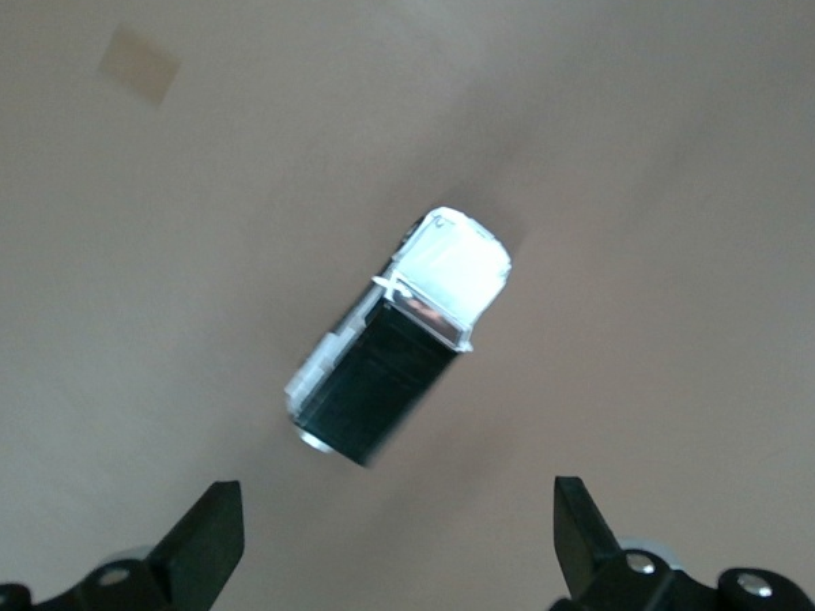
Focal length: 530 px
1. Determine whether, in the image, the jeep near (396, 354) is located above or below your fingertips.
Above
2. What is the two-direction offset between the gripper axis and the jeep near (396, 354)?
0.3 inches left, 1.0 inches up
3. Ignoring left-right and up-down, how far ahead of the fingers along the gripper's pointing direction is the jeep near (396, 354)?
Approx. 3.1 inches
